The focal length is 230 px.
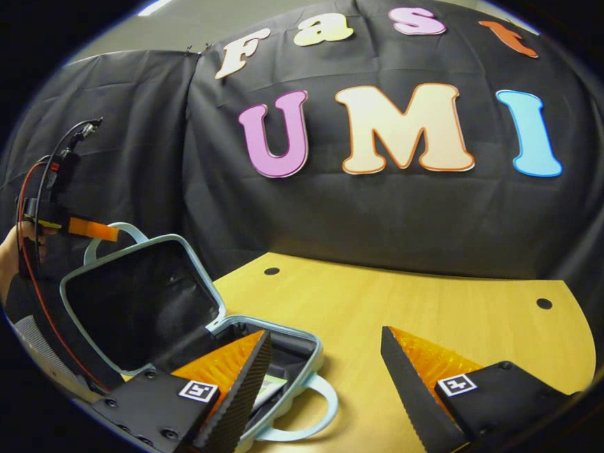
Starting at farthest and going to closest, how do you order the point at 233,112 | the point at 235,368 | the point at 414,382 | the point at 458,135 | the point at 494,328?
the point at 233,112 → the point at 458,135 → the point at 494,328 → the point at 235,368 → the point at 414,382

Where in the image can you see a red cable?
[38, 291]

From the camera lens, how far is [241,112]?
0.742m

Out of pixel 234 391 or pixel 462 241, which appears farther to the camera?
pixel 462 241

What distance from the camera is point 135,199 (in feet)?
2.481

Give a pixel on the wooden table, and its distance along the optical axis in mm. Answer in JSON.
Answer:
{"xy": [435, 307], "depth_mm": 438}

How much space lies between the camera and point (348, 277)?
0.665 meters

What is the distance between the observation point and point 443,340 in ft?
1.070

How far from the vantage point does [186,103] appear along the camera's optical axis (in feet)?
2.813

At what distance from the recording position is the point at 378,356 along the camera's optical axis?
0.346 meters

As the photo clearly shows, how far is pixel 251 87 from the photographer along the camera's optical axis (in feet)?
2.298

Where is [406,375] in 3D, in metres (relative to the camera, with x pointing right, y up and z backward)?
(0.050, -0.083, -0.079)

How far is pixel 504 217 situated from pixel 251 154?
85.7cm

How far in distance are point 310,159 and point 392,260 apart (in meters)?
0.440

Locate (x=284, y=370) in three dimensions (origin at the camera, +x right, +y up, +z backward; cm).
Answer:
(-4.0, -29.3, -32.8)

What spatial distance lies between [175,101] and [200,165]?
42.9cm

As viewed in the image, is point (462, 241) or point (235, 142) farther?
point (235, 142)

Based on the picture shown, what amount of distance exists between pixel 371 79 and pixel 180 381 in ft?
2.558

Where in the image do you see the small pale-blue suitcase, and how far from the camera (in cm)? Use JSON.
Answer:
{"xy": [302, 344], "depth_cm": 33.7}

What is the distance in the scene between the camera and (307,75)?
598mm
